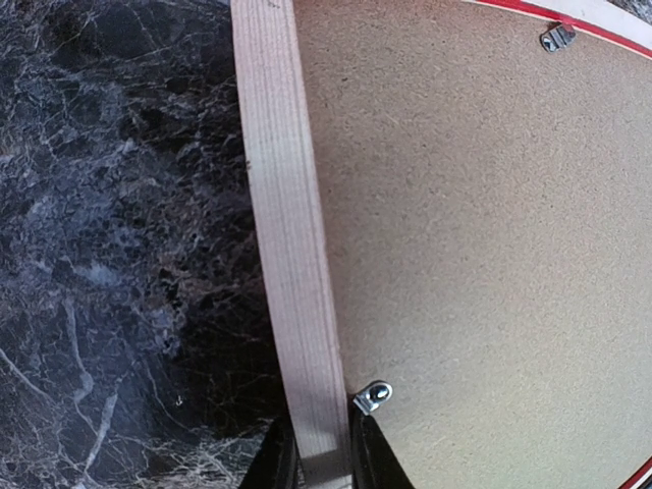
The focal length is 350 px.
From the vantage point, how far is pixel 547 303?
11.2 centimetres

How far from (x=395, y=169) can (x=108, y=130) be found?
0.083 m

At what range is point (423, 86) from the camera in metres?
0.095

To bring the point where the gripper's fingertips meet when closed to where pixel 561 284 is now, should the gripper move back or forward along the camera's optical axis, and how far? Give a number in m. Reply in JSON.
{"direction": "forward", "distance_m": 0.020}

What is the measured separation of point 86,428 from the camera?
9.2 centimetres

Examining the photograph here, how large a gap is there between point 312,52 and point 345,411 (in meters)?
0.100

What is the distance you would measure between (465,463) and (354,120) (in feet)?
0.450

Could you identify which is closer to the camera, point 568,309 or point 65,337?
point 65,337

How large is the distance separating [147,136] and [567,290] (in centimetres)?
15.6

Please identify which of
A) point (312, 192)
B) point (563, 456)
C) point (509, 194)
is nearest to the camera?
point (312, 192)

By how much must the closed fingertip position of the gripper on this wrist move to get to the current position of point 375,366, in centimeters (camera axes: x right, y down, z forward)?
(1.5, -1.7, 1.0)

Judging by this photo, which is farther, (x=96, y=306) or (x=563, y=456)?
(x=563, y=456)

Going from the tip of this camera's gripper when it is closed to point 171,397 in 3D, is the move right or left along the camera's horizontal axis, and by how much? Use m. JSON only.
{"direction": "left", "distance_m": 0.048}

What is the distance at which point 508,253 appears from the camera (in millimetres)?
106

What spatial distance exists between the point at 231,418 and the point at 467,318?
8.3cm

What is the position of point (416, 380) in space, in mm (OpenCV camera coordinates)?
(32, 44, 105)

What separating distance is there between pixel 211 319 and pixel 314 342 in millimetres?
32

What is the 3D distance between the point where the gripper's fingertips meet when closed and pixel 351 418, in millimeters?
10

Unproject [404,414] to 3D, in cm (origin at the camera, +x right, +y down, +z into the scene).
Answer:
(3.0, 5.7, 10.6)

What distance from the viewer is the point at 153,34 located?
0.266 feet

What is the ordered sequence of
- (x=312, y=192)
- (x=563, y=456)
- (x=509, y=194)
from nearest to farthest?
(x=312, y=192) < (x=509, y=194) < (x=563, y=456)

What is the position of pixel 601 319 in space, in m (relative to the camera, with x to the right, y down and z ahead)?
(0.130, 0.033, 0.120)

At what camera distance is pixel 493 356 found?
0.362 feet

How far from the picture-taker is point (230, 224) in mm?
93

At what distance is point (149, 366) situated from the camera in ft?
0.309

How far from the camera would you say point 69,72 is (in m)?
0.077

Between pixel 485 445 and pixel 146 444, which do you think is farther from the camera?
pixel 485 445
